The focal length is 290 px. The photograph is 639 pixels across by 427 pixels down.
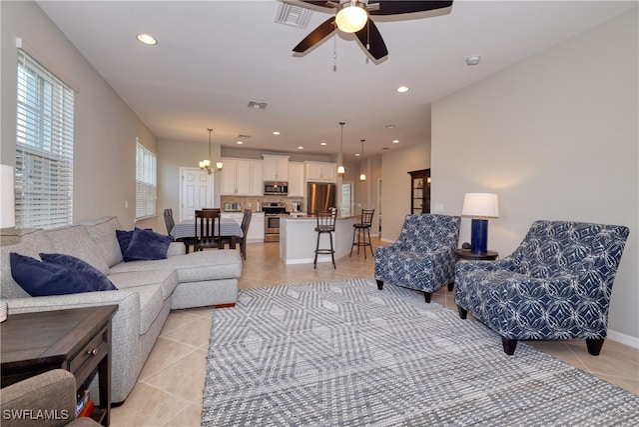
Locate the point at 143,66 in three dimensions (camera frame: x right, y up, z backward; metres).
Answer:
(-2.06, 1.71, -3.42)

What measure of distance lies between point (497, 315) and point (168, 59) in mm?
4058

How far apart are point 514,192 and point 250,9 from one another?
3.32 meters

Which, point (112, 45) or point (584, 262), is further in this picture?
point (112, 45)

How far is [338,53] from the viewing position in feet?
10.2

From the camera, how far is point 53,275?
160 centimetres

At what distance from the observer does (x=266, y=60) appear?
10.7 ft

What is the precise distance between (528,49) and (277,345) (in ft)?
12.4

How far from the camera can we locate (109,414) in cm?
145

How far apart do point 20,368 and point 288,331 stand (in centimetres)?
186

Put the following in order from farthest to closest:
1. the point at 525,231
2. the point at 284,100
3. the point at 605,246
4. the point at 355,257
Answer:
the point at 355,257, the point at 284,100, the point at 525,231, the point at 605,246

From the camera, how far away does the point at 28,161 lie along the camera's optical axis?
2373 mm

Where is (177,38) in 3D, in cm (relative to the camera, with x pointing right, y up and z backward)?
(-137, 169, -282)

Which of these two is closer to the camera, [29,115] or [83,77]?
[29,115]

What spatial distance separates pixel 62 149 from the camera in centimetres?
281

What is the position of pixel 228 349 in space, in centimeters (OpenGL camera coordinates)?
(-71, -105, -227)

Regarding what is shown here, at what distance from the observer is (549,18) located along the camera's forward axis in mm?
2518

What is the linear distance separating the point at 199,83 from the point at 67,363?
367 centimetres

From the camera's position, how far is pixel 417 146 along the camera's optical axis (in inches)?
296

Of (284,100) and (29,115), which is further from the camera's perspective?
(284,100)

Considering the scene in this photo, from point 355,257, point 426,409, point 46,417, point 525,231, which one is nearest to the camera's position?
point 46,417

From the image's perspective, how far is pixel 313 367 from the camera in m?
2.04

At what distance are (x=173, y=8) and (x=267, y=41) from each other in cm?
83
